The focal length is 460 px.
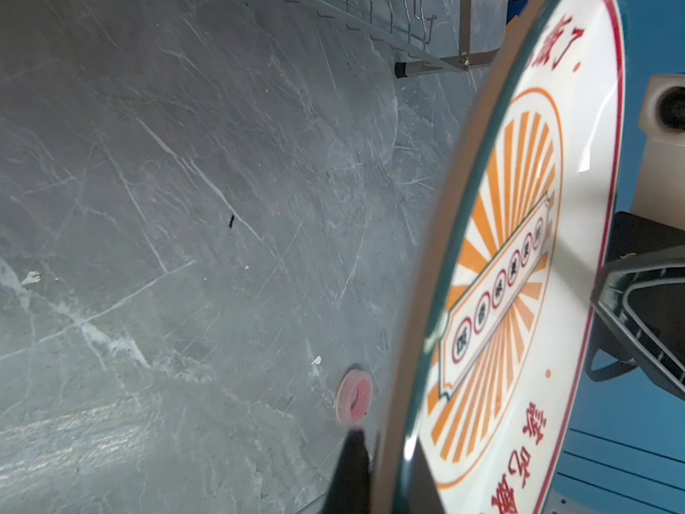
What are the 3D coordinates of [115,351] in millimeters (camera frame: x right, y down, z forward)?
(-125, 47, 280)

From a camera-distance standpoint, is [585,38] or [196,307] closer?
[585,38]

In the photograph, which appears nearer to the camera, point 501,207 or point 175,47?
point 501,207

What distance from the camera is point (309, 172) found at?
1.284ft

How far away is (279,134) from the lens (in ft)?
1.170

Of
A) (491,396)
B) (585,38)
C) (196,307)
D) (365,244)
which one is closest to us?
(585,38)

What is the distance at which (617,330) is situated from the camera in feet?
0.613

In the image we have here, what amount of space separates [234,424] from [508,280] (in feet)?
0.890

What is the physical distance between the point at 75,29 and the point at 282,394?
0.934 feet

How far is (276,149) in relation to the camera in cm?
35.6

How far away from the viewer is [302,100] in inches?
14.67

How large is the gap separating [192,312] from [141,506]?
0.354ft

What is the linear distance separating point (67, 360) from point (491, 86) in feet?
0.845

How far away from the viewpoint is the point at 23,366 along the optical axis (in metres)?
0.243

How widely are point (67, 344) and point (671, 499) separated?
84.9 cm

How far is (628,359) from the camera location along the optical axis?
0.749ft

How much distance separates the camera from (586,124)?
6.23 inches

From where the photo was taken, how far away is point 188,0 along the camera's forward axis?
0.909ft

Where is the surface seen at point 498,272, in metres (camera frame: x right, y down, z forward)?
(0.048, 0.004, 0.140)

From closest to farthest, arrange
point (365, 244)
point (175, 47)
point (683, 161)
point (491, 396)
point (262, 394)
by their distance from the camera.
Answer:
point (491, 396) → point (683, 161) → point (175, 47) → point (262, 394) → point (365, 244)

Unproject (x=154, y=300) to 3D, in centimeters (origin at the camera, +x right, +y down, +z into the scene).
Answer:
(-11.1, 2.2, 29.4)

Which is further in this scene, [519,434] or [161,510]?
[161,510]

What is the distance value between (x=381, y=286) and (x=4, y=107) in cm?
36.8
